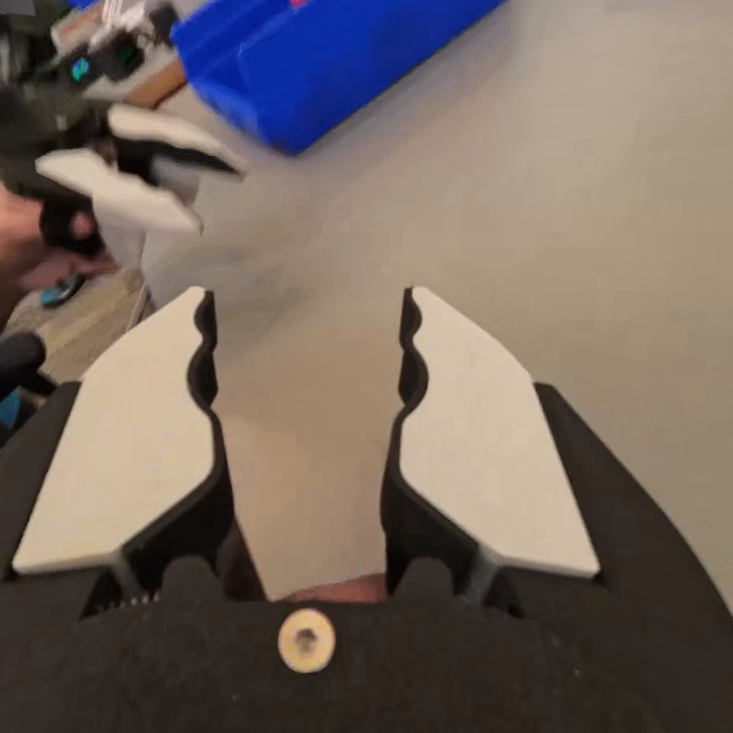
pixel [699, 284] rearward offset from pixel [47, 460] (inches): 5.7
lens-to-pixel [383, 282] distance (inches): 10.9
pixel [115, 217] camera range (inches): 8.8
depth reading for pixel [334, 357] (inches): 10.2
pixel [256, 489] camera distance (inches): 9.0
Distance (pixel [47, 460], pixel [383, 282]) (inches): 8.9
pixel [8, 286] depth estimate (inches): 11.9
